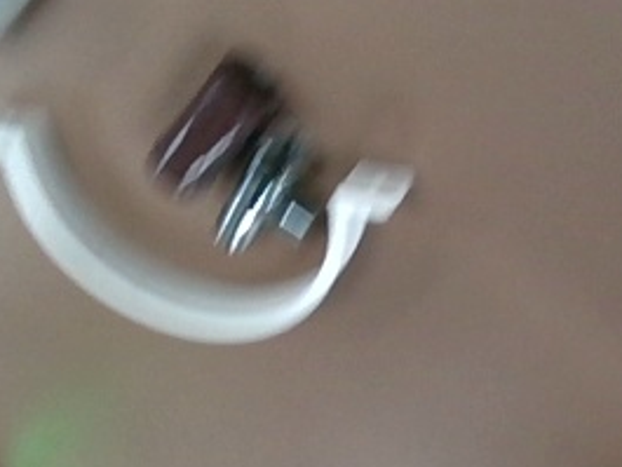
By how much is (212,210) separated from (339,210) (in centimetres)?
8.1

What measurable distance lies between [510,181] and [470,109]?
3.5cm

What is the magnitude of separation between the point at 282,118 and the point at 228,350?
0.146m

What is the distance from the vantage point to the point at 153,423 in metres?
0.543

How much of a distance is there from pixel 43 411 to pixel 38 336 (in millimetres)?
63

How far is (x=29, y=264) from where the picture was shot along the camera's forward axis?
504 millimetres

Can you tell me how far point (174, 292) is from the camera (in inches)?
18.20

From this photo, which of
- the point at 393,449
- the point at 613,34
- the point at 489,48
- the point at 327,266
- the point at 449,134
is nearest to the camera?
the point at 613,34

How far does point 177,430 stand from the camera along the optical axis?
1.774ft

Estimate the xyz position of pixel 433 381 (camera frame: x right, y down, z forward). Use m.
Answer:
(0.061, 0.074, 0.449)

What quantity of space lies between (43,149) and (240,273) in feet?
0.339

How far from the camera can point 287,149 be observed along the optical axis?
39.5 centimetres

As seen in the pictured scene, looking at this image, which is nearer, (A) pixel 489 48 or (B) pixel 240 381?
(A) pixel 489 48

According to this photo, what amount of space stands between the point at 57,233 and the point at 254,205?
0.339 ft

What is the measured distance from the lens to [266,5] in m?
0.375

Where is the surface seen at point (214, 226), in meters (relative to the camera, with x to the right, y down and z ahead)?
(-0.044, -0.002, 0.446)

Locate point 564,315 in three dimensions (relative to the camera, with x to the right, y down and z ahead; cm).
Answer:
(11.4, 3.6, 39.9)

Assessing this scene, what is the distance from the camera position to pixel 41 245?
49.3cm

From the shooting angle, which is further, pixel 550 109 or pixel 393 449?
pixel 393 449

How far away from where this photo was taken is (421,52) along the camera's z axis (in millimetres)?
360

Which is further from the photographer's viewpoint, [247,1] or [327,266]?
[327,266]

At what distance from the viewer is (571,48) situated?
336mm

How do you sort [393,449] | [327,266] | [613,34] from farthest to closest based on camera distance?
1. [393,449]
2. [327,266]
3. [613,34]
